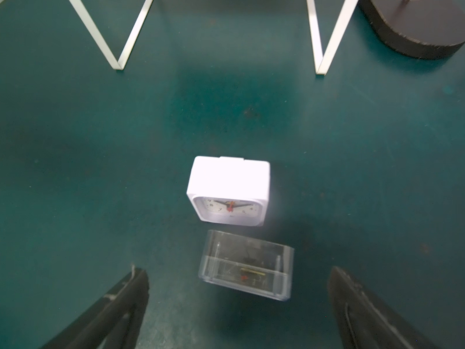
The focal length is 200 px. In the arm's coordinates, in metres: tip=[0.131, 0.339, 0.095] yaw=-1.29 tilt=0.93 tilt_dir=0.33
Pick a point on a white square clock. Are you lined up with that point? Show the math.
White square clock: at (227, 192)
Going straight down, the gripper lands at: (244, 281)
Gap right in the picture ≈ -0.010 m
Gap up in the picture ≈ 0.055 m
Picture right, in the arm's axes = (cos(yaw), sin(yaw)) = (cos(-1.29), sin(-1.29)) = (0.277, -0.961)
Picture up, in the arm's axes = (-sin(yaw), cos(yaw)) = (0.961, 0.277)
Move = gap right · picture right + gap up · picture up = -0.010 · (0.277, -0.961) + 0.055 · (0.961, 0.277) = (0.050, 0.025) m
Goal = tip + move = (0.131, 0.339) + (0.050, 0.025) = (0.181, 0.364) m
Distance to move = √(0.050² + 0.025²) = 0.056 m
Lined up (within 0.02 m)? 0.056 ≥ 0.02, so no
